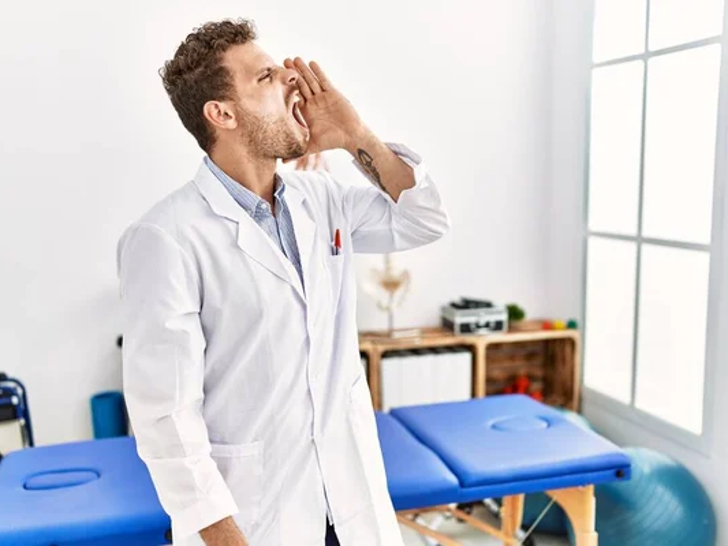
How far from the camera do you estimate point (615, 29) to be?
11.0 ft

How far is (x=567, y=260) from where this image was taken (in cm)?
376

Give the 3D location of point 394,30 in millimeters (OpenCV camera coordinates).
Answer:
(143, -1157, 3515)

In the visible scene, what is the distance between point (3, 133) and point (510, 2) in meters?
2.45

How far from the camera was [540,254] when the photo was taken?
12.8 ft

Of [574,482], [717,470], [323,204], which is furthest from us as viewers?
[717,470]

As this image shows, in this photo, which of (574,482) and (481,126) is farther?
(481,126)

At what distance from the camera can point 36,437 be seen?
3252 mm

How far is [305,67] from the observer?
1653mm

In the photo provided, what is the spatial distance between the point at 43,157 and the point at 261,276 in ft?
7.06

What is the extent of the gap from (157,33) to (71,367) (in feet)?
5.00

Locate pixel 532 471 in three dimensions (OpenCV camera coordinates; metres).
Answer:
(0.47, 0.55, 2.06)

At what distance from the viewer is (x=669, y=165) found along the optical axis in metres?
3.01

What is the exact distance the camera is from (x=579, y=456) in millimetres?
2123

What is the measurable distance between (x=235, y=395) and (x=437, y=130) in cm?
250

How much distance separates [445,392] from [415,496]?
5.01ft

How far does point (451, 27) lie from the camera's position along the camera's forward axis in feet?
11.8

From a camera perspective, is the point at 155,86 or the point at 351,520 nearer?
the point at 351,520

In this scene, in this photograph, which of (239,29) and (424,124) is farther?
(424,124)

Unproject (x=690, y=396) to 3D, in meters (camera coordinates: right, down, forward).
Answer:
(1.30, 0.49, 2.94)

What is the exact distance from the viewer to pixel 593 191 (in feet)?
11.7

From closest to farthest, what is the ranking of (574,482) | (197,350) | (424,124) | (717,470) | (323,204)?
1. (197,350)
2. (323,204)
3. (574,482)
4. (717,470)
5. (424,124)

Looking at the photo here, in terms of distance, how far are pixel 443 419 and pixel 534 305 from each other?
1.67 metres
